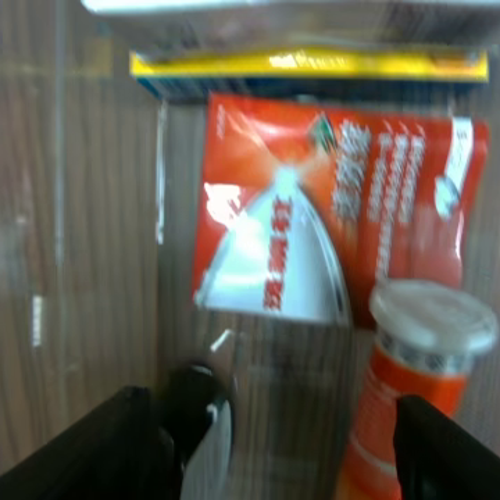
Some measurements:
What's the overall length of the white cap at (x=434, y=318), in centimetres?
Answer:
3.4 cm
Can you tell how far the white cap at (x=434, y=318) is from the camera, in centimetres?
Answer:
12.0 cm
